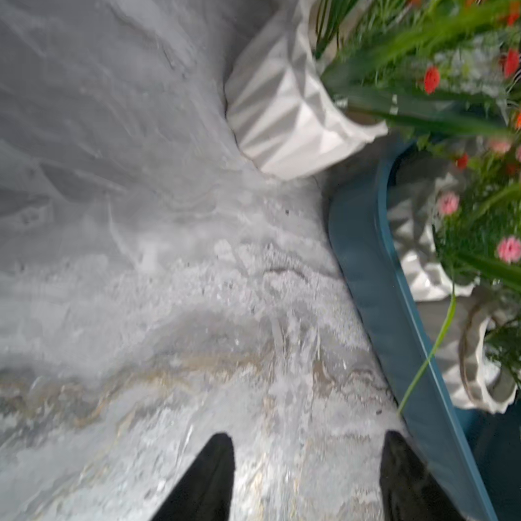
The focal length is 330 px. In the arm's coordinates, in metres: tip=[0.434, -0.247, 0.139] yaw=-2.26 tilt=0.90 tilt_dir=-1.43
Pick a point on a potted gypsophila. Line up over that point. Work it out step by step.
Potted gypsophila: at (367, 59)
Where the gripper would land: (172, 391)
Gap right in the picture ≈ 0.048 m
Gap up in the picture ≈ 0.150 m
Picture right, in the arm's axes = (cos(yaw), sin(yaw)) = (cos(-2.26), sin(-2.26)) = (-0.636, -0.772)
Picture up, in the arm's axes = (-sin(yaw), cos(yaw)) = (0.772, -0.636)
Move = gap right × picture right + gap up × picture up = 0.048 × (-0.636, -0.772) + 0.150 × (0.772, -0.636) = (0.085, -0.132) m
Target = tip + move = (0.434, -0.247) + (0.085, -0.132) = (0.519, -0.379) m
Length of the move = √(0.085² + (-0.132)²) = 0.157 m
Lined up before the move (within 0.02 m)? 0.157 ≥ 0.02, so no
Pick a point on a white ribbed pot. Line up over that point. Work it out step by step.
White ribbed pot: at (294, 134)
Where the gripper would land: (172, 391)
Gap right in the picture ≈ 0.045 m
Gap up in the picture ≈ 0.137 m
Picture right, in the arm's axes = (cos(yaw), sin(yaw)) = (cos(-2.26), sin(-2.26)) = (-0.636, -0.772)
Picture up, in the arm's axes = (-sin(yaw), cos(yaw)) = (0.772, -0.636)
Move = gap right × picture right + gap up × picture up = 0.045 × (-0.636, -0.772) + 0.137 × (0.772, -0.636) = (0.077, -0.122) m
Target = tip + move = (0.434, -0.247) + (0.077, -0.122) = (0.511, -0.369) m
Length of the move = √(0.077² + (-0.122)²) = 0.144 m
Lined up before the move (within 0.02 m)? 0.144 ≥ 0.02, so no
